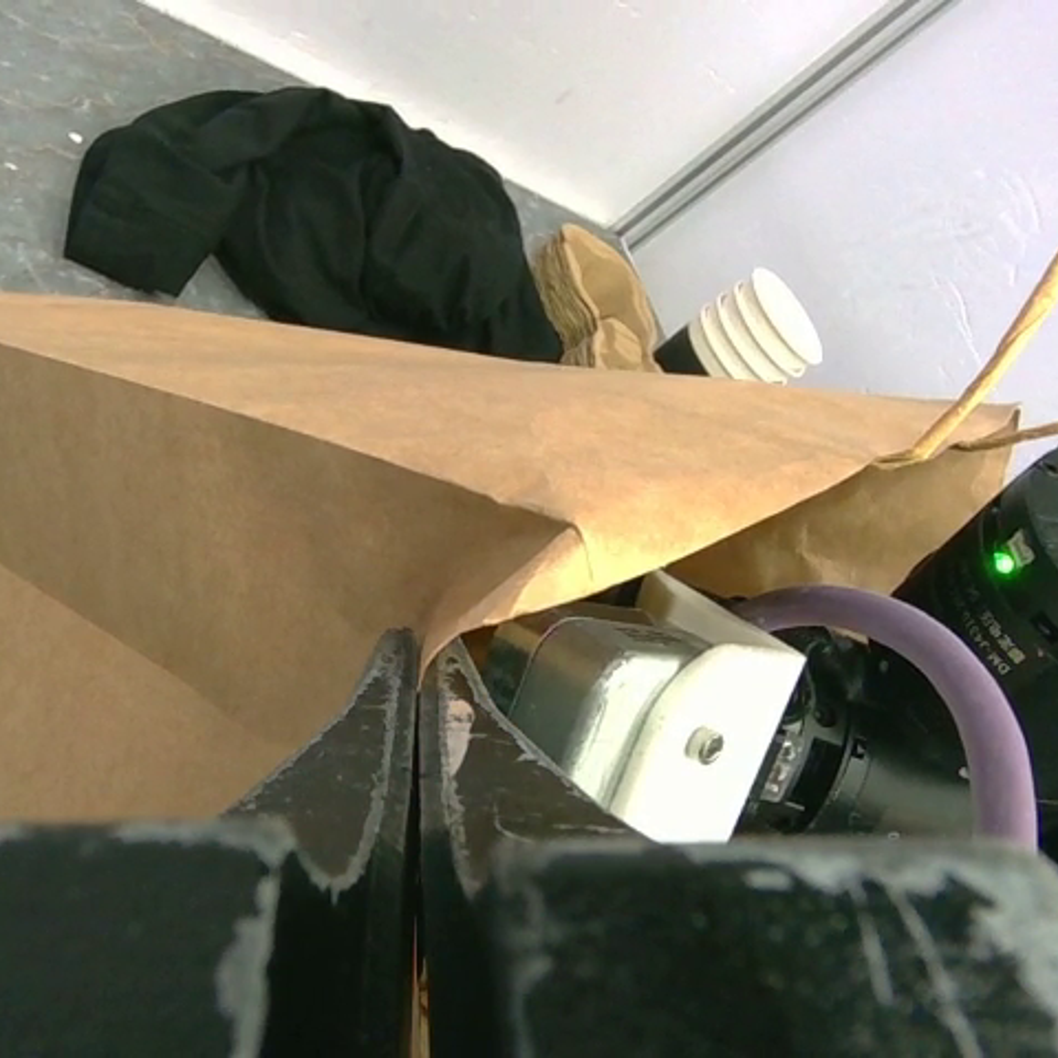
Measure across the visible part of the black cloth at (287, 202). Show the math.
Real size ≈ 28.6 cm
Opposite edges: (79, 168), (521, 242)
Apparent size = sqrt((521 - 79)^2 + (242 - 168)^2) = 448 px
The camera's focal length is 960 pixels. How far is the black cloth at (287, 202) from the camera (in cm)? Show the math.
Distance = focal length * real size / apparent size = 960 * 28.6 / 448 = 61.3 cm
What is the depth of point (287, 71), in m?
0.723
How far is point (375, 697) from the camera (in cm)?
11.2
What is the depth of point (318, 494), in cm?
15.6
